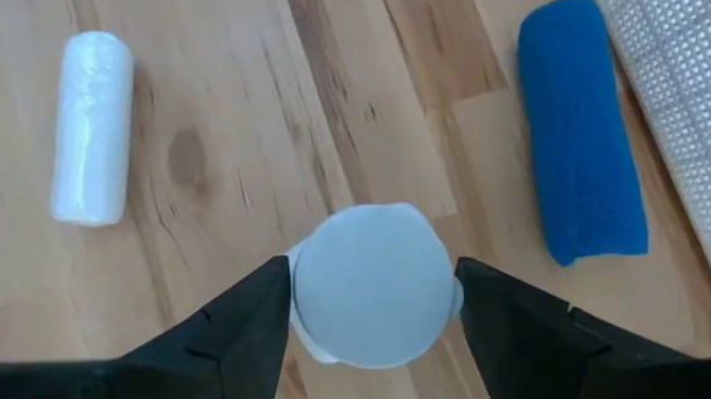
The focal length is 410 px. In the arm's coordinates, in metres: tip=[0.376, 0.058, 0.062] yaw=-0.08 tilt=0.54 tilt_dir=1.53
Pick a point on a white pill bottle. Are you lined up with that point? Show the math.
White pill bottle: at (369, 283)
Spot straight below the gripper: (376, 273)
Offset right in the image ≈ -0.003 m
Offset up in the image ≈ -0.002 m
Image right, in the arm's axes = (cos(yaw), sin(yaw)) = (cos(-0.08), sin(-0.08)) = (0.997, -0.080)
Image up, in the arm's axes = (-sin(yaw), cos(yaw)) = (0.080, 0.997)
Move = offset right × image right + offset up × image up = -0.003 × (0.997, -0.080) + (-0.002) × (0.080, 0.997) = (-0.003, -0.002) m
New position = tip + move = (0.376, 0.058) + (-0.003, -0.002) = (0.373, 0.056) m
Distance to move = √((-0.003)² + (-0.002)²) = 0.004 m
Lined up (within 0.02 m)? 0.004 < 0.02, so yes
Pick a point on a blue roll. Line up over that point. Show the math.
Blue roll: at (579, 134)
Spot straight below the gripper: (376, 273)
Offset right in the image ≈ 0.087 m
Offset up in the image ≈ 0.057 m
Image right, in the arm's axes = (cos(yaw), sin(yaw)) = (cos(-0.08), sin(-0.08)) = (0.997, -0.080)
Image up, in the arm's axes = (-sin(yaw), cos(yaw)) = (0.080, 0.997)
Move = offset right × image right + offset up × image up = 0.087 × (0.997, -0.080) + 0.057 × (0.080, 0.997) = (0.091, 0.050) m
New position = tip + move = (0.376, 0.058) + (0.091, 0.050) = (0.467, 0.108) m
Distance to move = √(0.091² + 0.050²) = 0.104 m
Lined up to begin with (within 0.02 m)? 0.104 ≥ 0.02, so no
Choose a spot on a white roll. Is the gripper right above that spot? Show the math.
White roll: at (95, 125)
Spot straight below the gripper: (376, 273)
Offset right in the image ≈ -0.108 m
Offset up in the image ≈ 0.058 m
Image right, in the arm's axes = (cos(yaw), sin(yaw)) = (cos(-0.08), sin(-0.08)) = (0.997, -0.080)
Image up, in the arm's axes = (-sin(yaw), cos(yaw)) = (0.080, 0.997)
Move = offset right × image right + offset up × image up = -0.108 × (0.997, -0.080) + 0.058 × (0.080, 0.997) = (-0.103, 0.066) m
New position = tip + move = (0.376, 0.058) + (-0.103, 0.066) = (0.273, 0.124) m
Distance to move = √((-0.103)² + 0.066²) = 0.122 m
Lined up (within 0.02 m)? 0.122 ≥ 0.02, so no
